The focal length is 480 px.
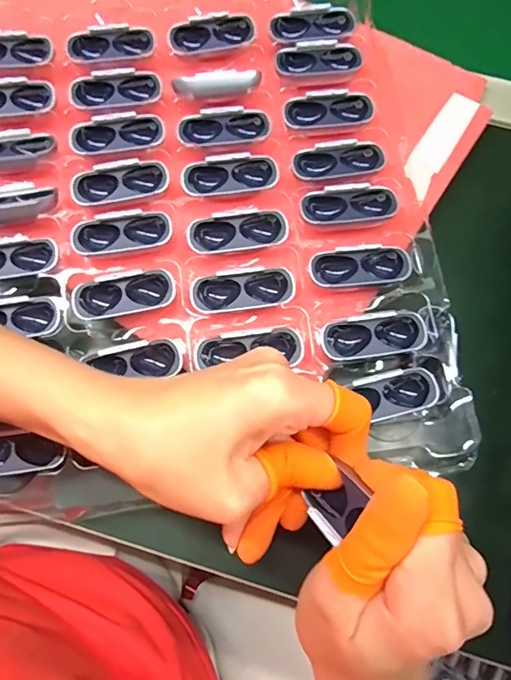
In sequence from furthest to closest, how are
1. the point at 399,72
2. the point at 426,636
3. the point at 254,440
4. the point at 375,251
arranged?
1. the point at 399,72
2. the point at 375,251
3. the point at 254,440
4. the point at 426,636

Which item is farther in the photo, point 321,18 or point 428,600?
point 321,18

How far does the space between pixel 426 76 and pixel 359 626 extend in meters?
0.34

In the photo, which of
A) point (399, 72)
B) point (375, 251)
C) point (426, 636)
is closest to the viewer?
point (426, 636)

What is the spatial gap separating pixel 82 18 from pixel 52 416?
29.0 centimetres

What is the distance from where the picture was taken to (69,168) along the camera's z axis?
29.7 cm

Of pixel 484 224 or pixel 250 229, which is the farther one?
pixel 484 224

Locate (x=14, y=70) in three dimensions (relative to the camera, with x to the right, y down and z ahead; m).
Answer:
(-0.162, -0.182, 0.320)

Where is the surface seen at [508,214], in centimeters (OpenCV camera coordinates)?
(18.1, -9.0, 34.2)

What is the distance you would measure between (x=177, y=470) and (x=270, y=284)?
0.456 feet

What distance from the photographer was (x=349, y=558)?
0.17 metres

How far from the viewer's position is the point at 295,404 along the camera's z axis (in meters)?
0.18

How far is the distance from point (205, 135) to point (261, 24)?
0.303ft

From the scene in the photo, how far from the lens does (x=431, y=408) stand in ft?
0.84

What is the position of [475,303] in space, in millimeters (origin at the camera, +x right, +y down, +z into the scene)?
(154, -25, 333)

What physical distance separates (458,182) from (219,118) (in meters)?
0.18

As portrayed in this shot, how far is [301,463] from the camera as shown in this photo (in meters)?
0.20

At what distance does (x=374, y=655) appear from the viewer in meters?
0.16

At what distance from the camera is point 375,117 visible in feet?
1.03

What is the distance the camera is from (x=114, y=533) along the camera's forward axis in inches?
10.95

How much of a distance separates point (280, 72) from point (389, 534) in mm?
300

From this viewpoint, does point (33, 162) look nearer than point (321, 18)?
Yes

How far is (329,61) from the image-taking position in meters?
0.33
